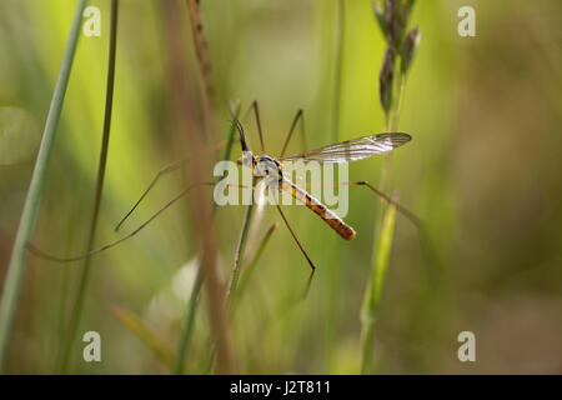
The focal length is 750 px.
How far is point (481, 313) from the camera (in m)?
0.11
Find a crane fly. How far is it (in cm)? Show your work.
Location: (282, 184)
Edges: (28, 244), (410, 139)
Size in the image = √((410 − 28)² + (244 − 139)²) = 396 px
True size ≈ 4.7 cm
Distance = focal length × true size / size in the image = 750 × 4.7 / 396 = 8.9 cm
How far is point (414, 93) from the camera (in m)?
0.10
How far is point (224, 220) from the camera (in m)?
0.10
